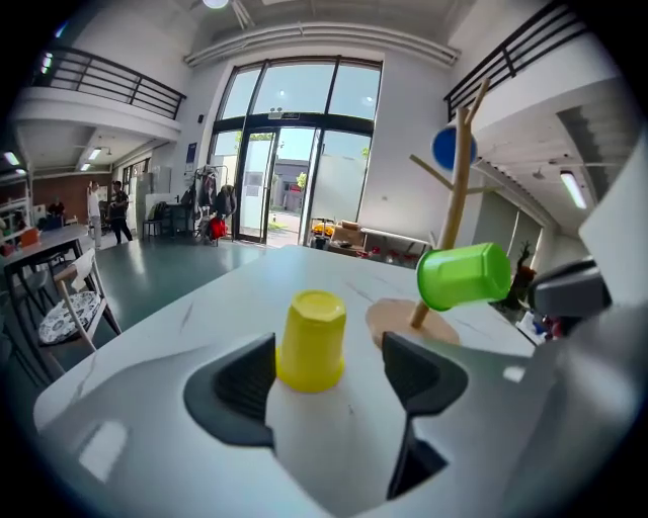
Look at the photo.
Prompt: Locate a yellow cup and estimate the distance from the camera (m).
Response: (312,342), 0.10 m

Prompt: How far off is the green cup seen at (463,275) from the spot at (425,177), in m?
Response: 3.09 m

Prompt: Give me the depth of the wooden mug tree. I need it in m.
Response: 0.15 m

